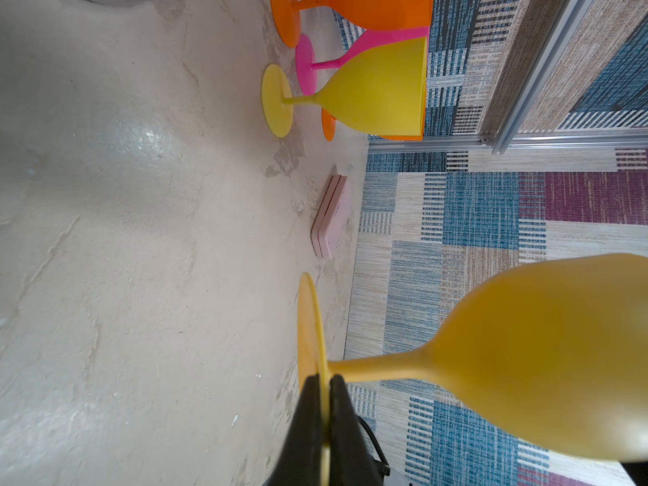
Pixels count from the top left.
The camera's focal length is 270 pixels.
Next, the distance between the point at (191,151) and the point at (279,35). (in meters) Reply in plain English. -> ~0.201 m
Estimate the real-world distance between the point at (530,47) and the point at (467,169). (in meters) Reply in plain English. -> Estimated: 0.335 m.
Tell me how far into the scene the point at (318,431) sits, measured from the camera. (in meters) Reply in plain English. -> It's about 0.070 m away.
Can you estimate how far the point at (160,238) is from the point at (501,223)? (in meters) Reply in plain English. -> ~0.833 m
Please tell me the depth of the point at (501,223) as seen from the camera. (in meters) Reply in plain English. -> I'd estimate 0.757 m.
